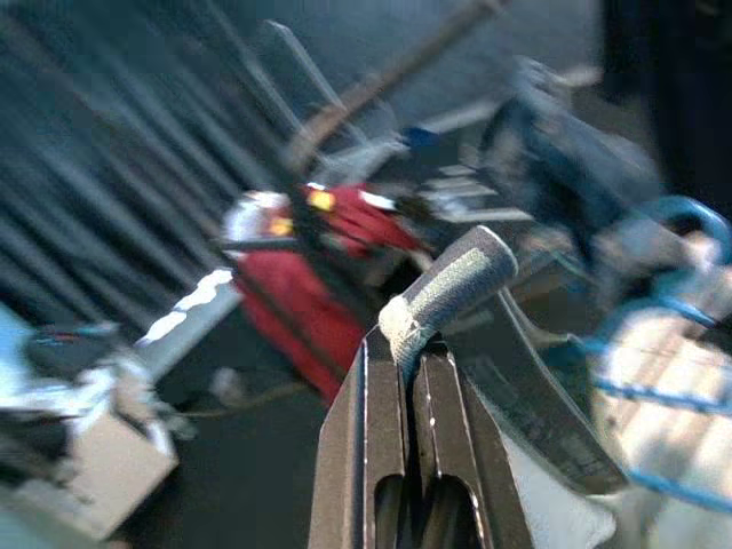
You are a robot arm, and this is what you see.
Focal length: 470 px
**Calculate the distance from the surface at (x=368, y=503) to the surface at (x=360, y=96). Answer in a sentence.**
The distance is about 38.1 cm.

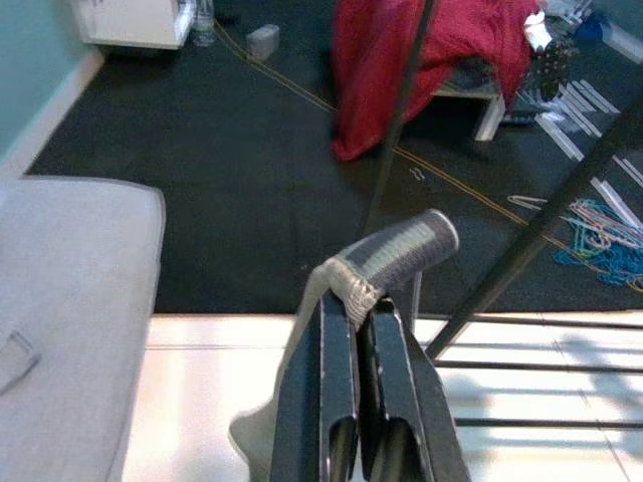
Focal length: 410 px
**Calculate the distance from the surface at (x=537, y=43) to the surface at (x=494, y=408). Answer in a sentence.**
The distance is about 97.5 cm.

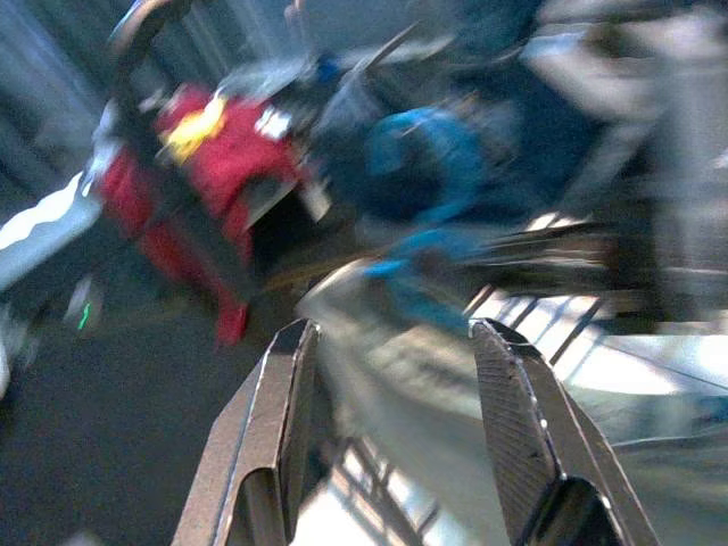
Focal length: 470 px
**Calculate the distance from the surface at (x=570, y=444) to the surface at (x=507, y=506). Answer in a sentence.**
The distance is about 1.9 cm.

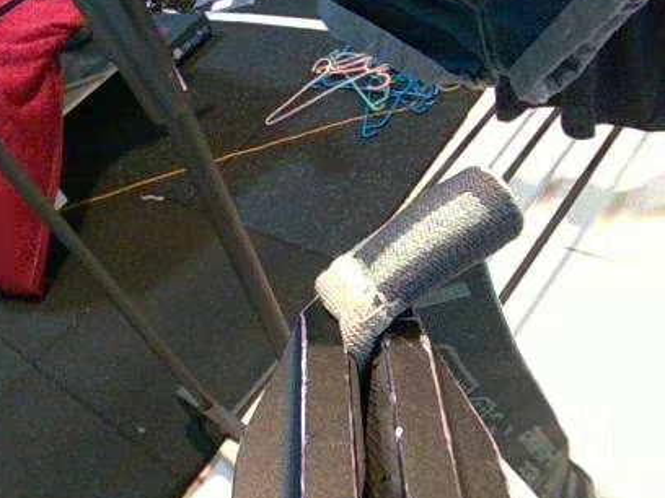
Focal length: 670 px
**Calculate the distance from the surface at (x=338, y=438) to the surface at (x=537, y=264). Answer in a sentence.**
The distance is about 106.9 cm.

